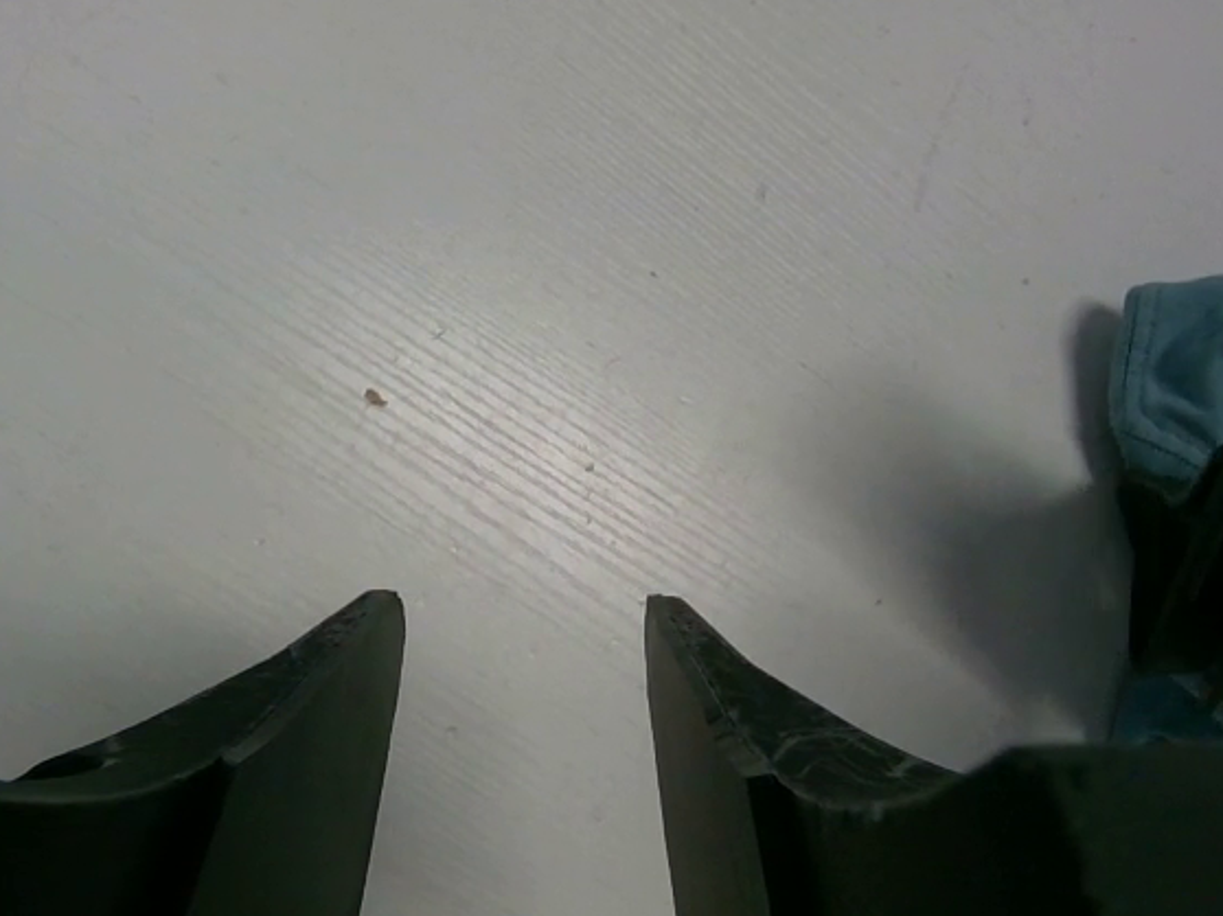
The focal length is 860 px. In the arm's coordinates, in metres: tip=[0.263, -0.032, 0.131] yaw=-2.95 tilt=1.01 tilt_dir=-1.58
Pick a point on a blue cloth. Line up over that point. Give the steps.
Blue cloth: pixel (1189, 395)
Spot straight below the gripper: (419, 608)
Offset right in the image ≈ 0.255 m
Offset up in the image ≈ 0.073 m
Image right, in the arm's axes = (cos(yaw), sin(yaw)) = (cos(-2.95), sin(-2.95)) = (-0.982, -0.190)
Image up, in the arm's axes = (-sin(yaw), cos(yaw)) = (0.190, -0.982)
Move = offset right * image right + offset up * image up = 0.255 * (-0.982, -0.190) + 0.073 * (0.190, -0.982) = (-0.237, -0.120) m
New position = tip + move = (0.263, -0.032) + (-0.237, -0.120) = (0.026, -0.152) m
Length of the move = sqrt((-0.237)^2 + (-0.120)^2) = 0.266 m
Lined up before moving (within 0.02 m)? 0.266 >= 0.02, so no
